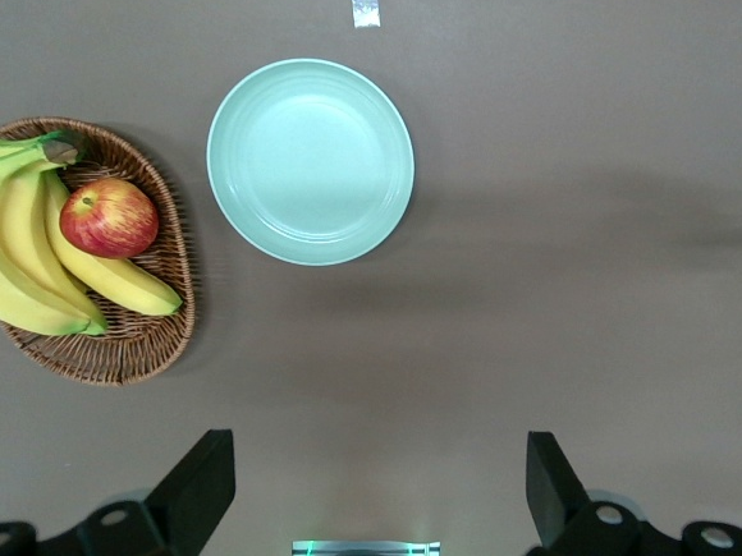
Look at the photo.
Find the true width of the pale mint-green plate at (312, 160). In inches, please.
7.8 in
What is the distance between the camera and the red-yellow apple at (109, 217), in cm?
43.6 cm
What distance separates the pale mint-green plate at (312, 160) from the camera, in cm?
49.5 cm
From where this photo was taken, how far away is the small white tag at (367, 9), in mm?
457 mm
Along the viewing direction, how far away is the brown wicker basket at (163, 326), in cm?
53.9 cm
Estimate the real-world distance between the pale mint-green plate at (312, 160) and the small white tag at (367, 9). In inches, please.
5.9 in
